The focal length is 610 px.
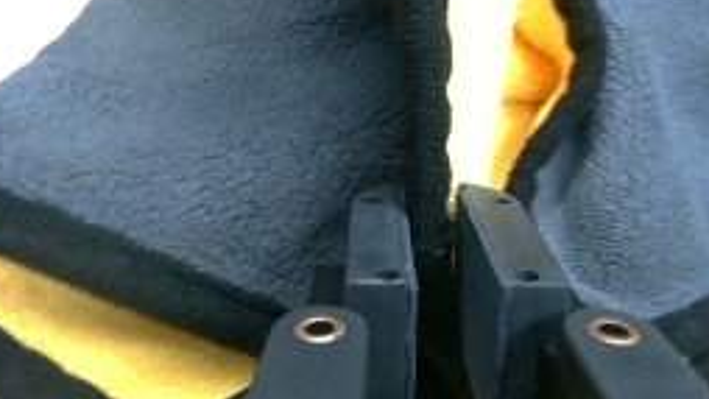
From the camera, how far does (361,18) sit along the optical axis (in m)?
0.13

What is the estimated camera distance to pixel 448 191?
0.10 meters

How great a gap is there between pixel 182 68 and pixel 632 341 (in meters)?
0.10

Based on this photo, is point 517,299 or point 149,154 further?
point 149,154

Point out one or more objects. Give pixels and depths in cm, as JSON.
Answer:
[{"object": "cloth", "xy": [202, 101], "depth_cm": 12.5}]

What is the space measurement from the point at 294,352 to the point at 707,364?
0.11m

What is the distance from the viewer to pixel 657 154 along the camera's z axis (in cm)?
14.7

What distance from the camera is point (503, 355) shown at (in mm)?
76

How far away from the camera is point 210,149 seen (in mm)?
118

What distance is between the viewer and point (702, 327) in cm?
12.7

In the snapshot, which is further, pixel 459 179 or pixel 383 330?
pixel 459 179

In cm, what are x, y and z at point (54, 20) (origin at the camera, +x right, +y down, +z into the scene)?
(-7.7, -4.6, 15.7)

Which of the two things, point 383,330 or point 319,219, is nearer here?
point 383,330

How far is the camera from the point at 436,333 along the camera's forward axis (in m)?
0.10

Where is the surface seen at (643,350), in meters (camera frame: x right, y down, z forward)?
(0.031, 0.016, 0.063)

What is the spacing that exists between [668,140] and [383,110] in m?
0.08

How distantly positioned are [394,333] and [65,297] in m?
0.06

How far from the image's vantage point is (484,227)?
88mm
